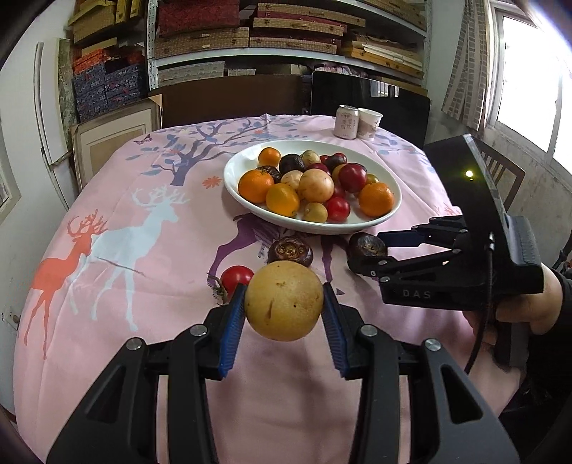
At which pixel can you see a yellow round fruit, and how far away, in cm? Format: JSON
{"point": [284, 300], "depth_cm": 9.8}
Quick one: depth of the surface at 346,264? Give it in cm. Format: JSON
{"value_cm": 22.1}
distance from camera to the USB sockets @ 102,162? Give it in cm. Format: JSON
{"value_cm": null}
